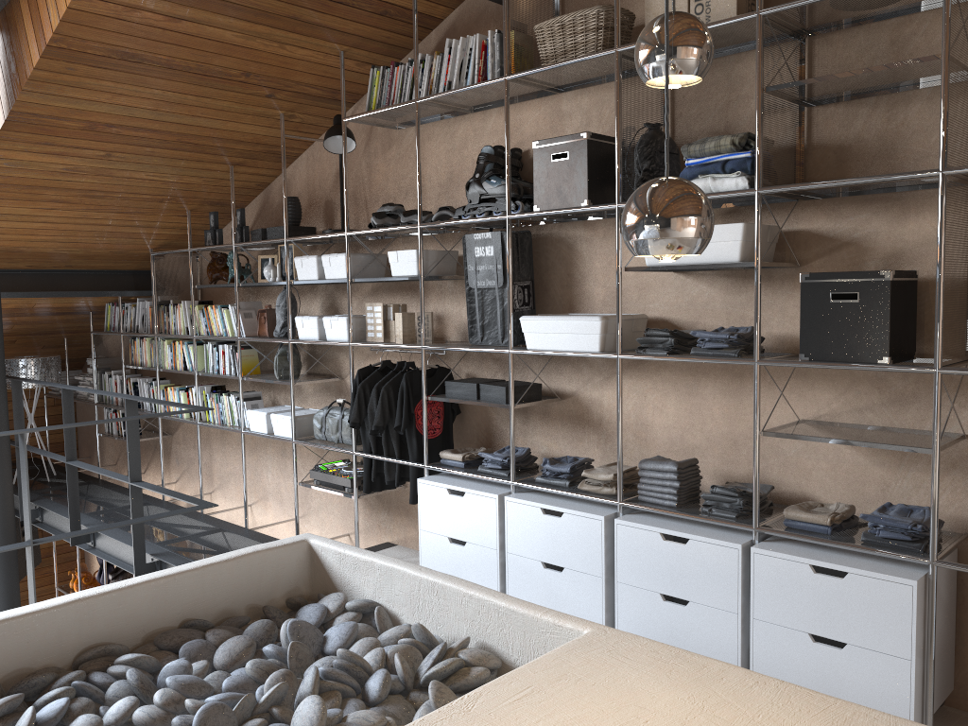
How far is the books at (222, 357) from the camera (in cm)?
565.9
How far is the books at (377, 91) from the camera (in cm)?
431.4
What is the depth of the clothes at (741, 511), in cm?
313.7
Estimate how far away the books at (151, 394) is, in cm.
632.3
